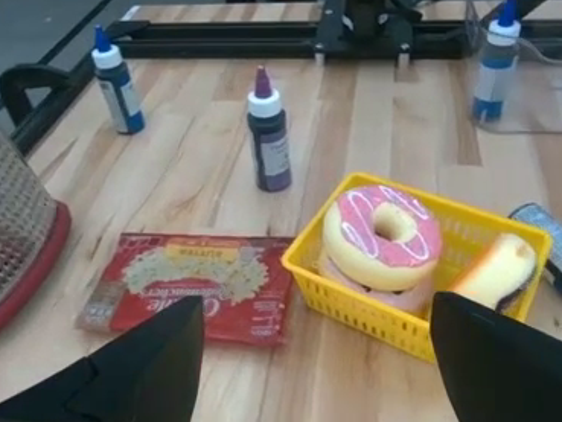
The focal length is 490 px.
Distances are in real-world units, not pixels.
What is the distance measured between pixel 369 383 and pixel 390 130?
11.80 inches

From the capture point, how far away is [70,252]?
1.453 feet

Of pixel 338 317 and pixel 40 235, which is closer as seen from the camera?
pixel 338 317

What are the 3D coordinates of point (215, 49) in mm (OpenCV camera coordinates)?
(-92, -225, 697)

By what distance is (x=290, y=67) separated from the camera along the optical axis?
0.666m

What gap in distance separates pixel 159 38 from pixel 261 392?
1.891 ft

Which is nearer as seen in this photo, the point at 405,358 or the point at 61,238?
the point at 405,358

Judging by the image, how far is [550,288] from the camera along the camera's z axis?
1.224ft

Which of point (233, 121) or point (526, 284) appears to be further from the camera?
point (233, 121)

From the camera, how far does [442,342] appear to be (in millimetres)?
100

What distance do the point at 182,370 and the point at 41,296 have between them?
37.3 centimetres

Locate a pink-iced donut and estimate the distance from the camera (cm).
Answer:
(387, 232), 35.2 cm

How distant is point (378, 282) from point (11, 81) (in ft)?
1.830

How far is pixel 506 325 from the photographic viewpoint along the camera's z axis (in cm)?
8.6

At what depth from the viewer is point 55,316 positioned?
391 mm

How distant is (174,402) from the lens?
8.1 cm

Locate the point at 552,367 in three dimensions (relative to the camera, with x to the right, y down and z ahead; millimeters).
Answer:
(38, 22, 69)

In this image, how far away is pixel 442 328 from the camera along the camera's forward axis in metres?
0.100
